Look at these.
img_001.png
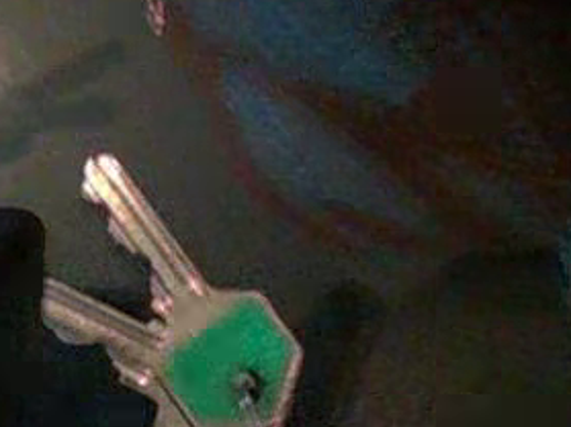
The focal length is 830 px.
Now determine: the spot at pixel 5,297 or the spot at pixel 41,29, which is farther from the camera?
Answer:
the spot at pixel 41,29
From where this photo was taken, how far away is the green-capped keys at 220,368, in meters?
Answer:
around 0.121 metres
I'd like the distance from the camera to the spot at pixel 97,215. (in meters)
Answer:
around 0.132 metres
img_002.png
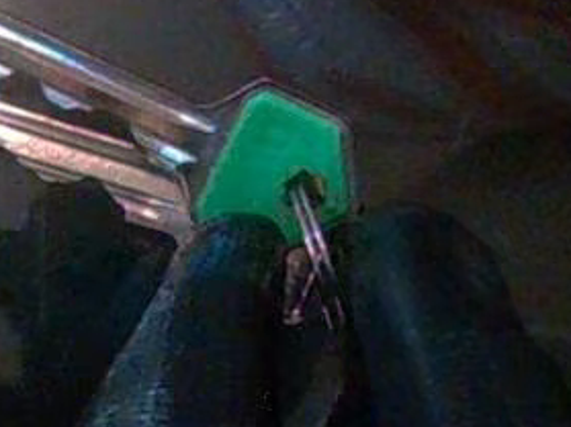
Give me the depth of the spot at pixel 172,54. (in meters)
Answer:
around 0.106 metres
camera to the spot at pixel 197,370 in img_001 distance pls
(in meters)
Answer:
around 0.120 metres
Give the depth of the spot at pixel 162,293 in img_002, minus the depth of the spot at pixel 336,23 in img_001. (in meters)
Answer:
-0.058 metres
